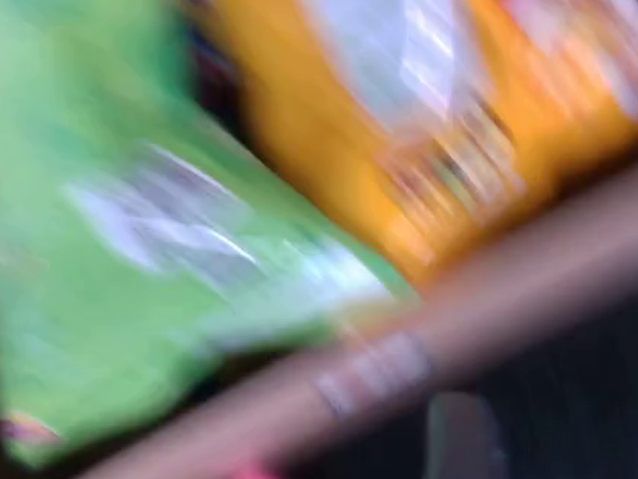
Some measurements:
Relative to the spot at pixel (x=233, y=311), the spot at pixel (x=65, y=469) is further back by 10 centimetres.
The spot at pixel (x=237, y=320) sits 28 centimetres from the camera.
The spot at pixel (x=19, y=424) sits 30 centimetres from the camera.
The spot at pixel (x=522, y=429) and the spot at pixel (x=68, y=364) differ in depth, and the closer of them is the spot at pixel (x=68, y=364).
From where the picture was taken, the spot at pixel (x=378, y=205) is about 27 centimetres away.
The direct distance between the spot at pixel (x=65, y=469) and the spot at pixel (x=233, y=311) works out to 15 centimetres.
